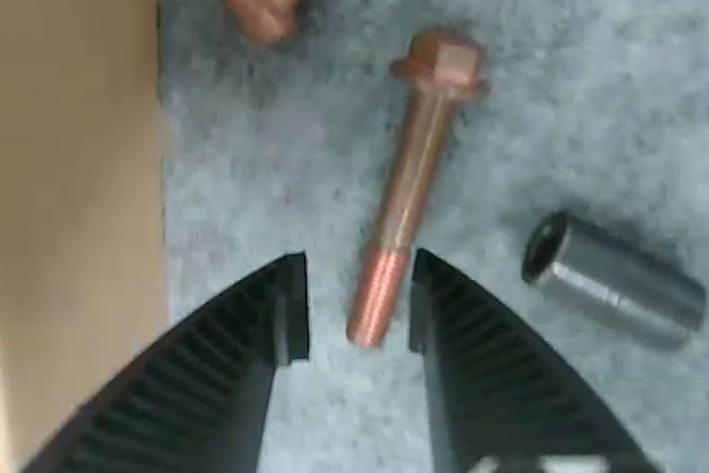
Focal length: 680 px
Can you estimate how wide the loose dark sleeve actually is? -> Measured across, the loose dark sleeve comes to 0.017 meters.
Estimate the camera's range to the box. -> By my estimate, the box is 0.113 meters from the camera.
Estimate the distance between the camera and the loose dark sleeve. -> The estimated depth of the loose dark sleeve from the camera is 0.142 meters.
